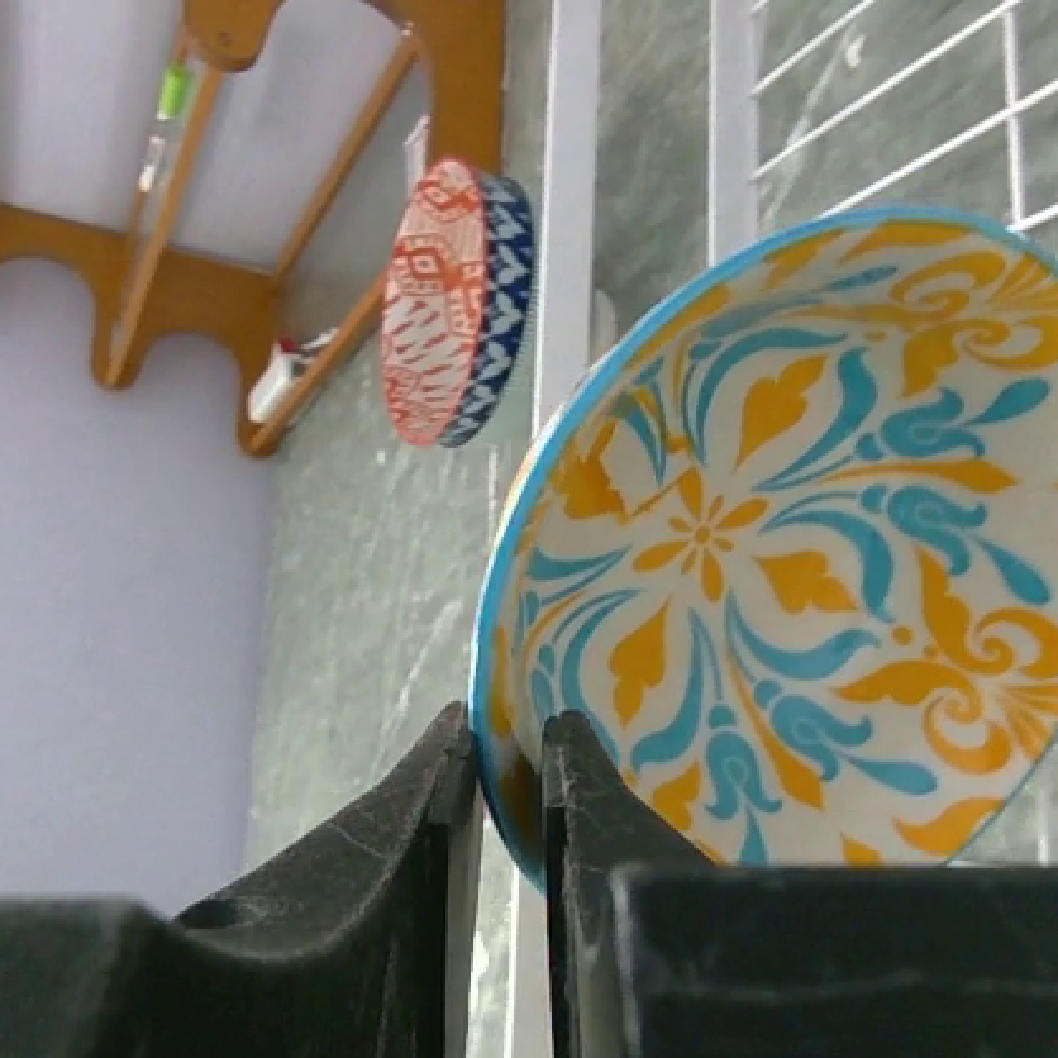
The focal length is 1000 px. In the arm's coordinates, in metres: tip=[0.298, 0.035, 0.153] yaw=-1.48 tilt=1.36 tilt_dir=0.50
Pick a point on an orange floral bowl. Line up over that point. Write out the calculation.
Orange floral bowl: at (818, 532)
Where the gripper would land: (886, 735)
Offset right in the picture ≈ 0.004 m
Offset up in the picture ≈ 0.035 m
Picture right, in the arm's axes = (cos(yaw), sin(yaw)) = (cos(-1.48), sin(-1.48)) = (0.091, -0.996)
Picture up, in the arm's axes = (-sin(yaw), cos(yaw)) = (0.996, 0.091)
Move = offset right × picture right + offset up × picture up = 0.004 × (0.091, -0.996) + 0.035 × (0.996, 0.091) = (0.035, -0.001) m
Goal = tip + move = (0.298, 0.035) + (0.035, -0.001) = (0.333, 0.034) m
Length of the move = √(0.035² + (-0.001)²) = 0.035 m
Lined up before moving (within 0.02 m)? 0.035 ≥ 0.02, so no
